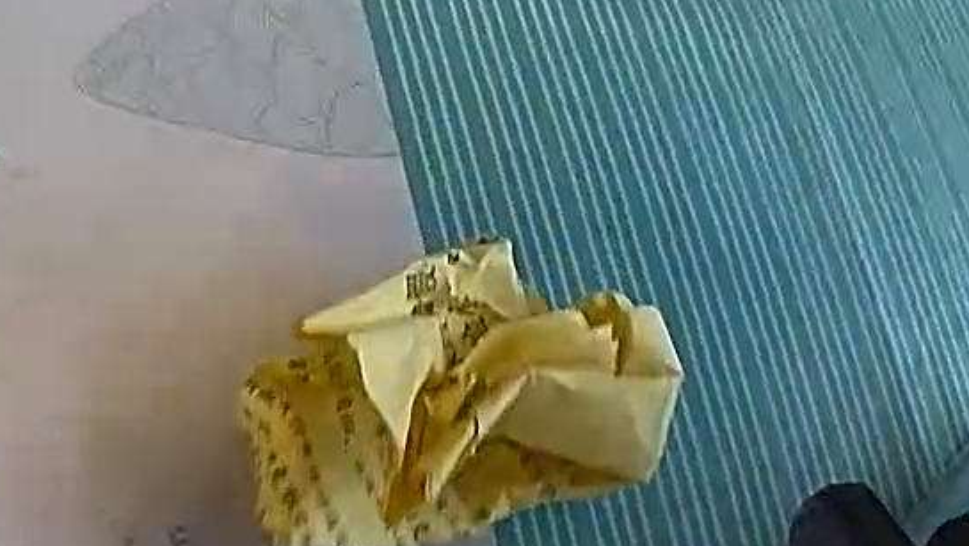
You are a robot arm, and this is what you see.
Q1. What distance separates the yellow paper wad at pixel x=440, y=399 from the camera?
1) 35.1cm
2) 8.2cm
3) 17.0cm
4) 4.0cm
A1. 3) 17.0cm

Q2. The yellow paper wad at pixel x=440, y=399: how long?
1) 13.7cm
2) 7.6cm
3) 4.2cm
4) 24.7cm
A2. 2) 7.6cm

